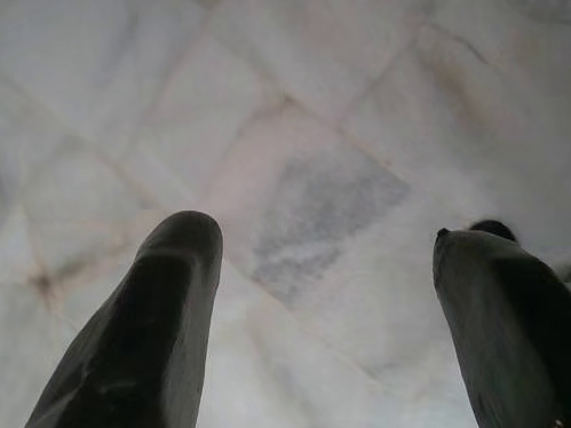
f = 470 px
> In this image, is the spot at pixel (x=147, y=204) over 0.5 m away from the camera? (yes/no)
yes
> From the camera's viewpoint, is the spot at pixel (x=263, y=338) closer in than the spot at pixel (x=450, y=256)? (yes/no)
no
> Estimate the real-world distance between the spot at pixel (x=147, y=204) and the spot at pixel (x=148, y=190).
0.021 m
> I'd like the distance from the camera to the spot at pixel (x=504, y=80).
0.628 m
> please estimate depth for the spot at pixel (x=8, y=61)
0.801 m
